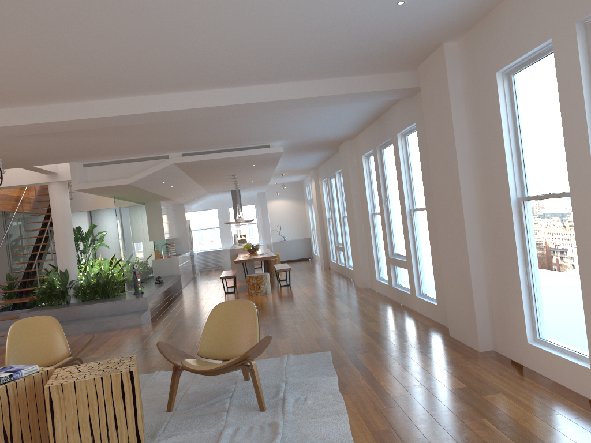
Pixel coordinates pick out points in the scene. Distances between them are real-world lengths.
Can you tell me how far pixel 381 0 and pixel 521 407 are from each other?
9.38 ft

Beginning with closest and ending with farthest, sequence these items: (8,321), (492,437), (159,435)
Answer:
(492,437) → (159,435) → (8,321)

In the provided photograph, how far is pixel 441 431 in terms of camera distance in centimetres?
309

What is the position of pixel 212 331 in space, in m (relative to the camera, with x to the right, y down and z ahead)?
(-0.71, 0.94, 4.37)

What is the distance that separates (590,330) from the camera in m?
3.22

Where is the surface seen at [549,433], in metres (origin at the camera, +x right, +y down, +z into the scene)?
(1.44, 1.20, 2.90)

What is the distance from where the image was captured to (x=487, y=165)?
4312 millimetres

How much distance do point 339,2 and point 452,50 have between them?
1601 mm

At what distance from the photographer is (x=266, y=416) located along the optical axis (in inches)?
143

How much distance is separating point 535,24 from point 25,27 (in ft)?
10.9

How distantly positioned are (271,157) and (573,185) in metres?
6.21

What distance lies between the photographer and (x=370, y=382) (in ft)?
13.5

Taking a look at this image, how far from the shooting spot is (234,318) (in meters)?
4.41

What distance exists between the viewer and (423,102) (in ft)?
17.2

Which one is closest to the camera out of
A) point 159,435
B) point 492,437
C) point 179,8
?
point 492,437

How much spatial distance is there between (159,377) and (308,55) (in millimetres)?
3343

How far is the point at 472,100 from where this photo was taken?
4.43m

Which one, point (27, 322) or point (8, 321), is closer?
point (27, 322)

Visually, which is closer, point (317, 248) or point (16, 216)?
point (16, 216)

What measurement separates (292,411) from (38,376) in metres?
1.80

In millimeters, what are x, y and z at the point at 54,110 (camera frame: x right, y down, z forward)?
(-2394, -1104, 5084)

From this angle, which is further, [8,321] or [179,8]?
[8,321]

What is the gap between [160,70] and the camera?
14.6 ft
